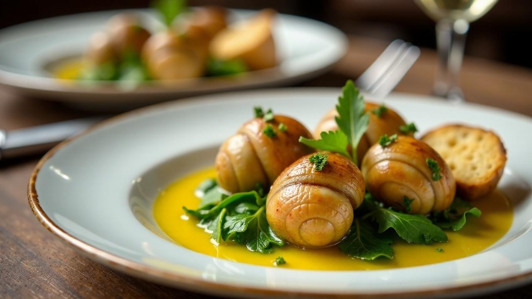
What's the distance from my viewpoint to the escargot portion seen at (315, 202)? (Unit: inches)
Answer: 11.0
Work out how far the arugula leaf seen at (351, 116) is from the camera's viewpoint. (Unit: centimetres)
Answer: 32.1
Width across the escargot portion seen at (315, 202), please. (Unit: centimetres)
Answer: 3.6
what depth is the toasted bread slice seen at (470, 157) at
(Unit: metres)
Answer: 0.336
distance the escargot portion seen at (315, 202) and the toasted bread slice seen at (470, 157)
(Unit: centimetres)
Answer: 8.9
